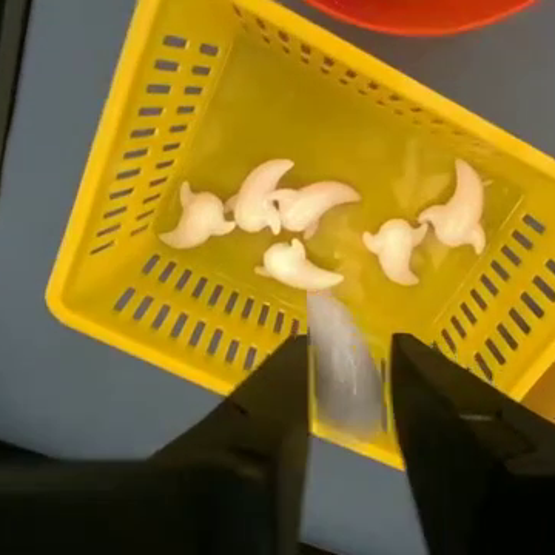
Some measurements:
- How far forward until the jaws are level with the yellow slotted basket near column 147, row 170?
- Approx. 0.073 m
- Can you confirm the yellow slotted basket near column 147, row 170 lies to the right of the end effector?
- No
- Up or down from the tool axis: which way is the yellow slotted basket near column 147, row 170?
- Up
